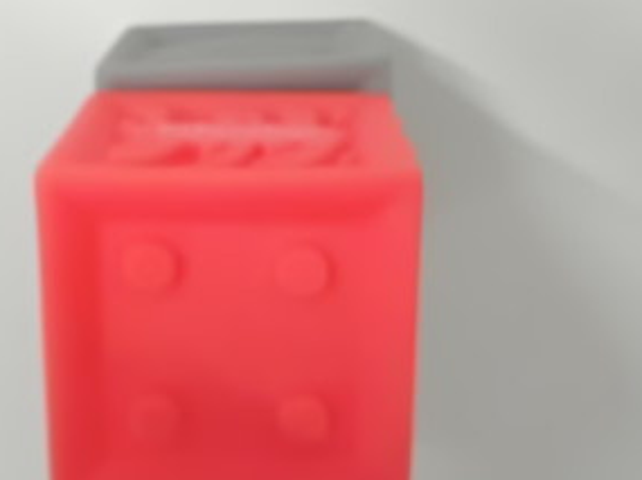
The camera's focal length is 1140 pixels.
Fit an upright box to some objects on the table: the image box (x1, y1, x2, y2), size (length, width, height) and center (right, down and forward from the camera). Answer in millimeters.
- gray block: [97, 20, 392, 92], [56, 8, 51], [-14, -38, 230] mm

